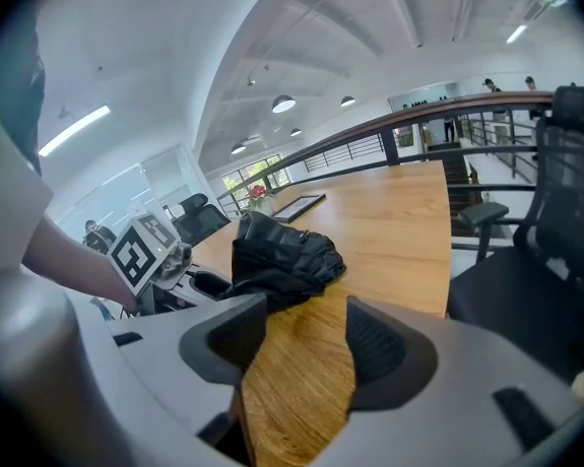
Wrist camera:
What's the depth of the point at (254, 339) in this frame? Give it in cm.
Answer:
Approx. 8.2 centimetres
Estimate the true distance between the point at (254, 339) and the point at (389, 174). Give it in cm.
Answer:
Approx. 66.1 centimetres
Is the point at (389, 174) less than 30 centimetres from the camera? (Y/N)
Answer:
N
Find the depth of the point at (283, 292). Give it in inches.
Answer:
Approx. 7.3 inches
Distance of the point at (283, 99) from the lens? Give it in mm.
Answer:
Approx. 2409 millimetres
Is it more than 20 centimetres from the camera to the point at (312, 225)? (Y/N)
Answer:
Y
